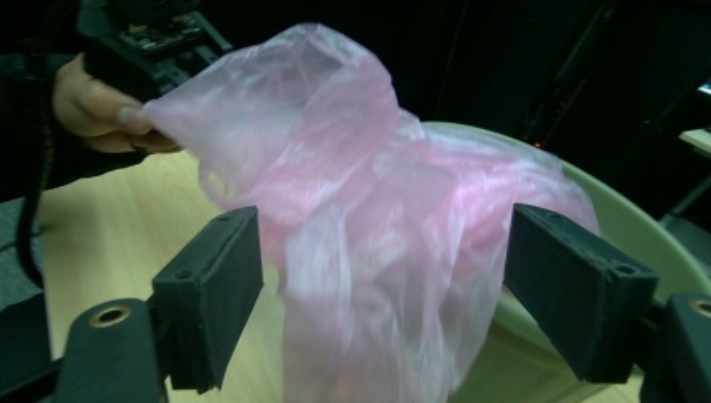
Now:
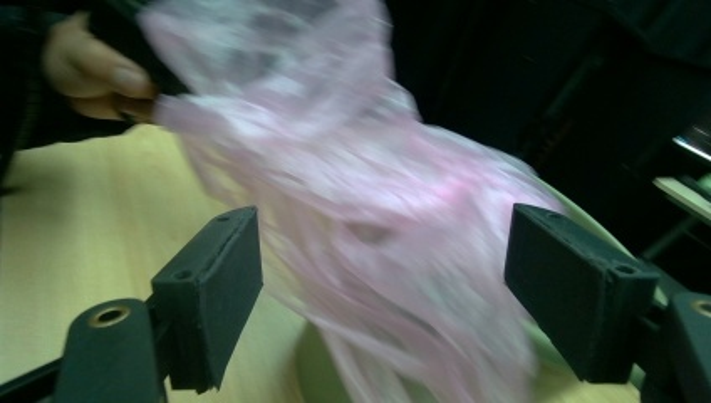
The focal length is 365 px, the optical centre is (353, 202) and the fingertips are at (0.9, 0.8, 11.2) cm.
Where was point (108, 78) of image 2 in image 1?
[114, 118]
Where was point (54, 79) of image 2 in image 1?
[65, 122]
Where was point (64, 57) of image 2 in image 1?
[71, 101]
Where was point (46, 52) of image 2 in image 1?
[55, 97]
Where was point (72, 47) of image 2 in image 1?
[77, 91]
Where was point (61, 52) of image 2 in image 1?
[67, 96]
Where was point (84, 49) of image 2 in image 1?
[88, 92]
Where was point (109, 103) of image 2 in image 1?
[121, 137]
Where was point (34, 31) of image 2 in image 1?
[39, 78]
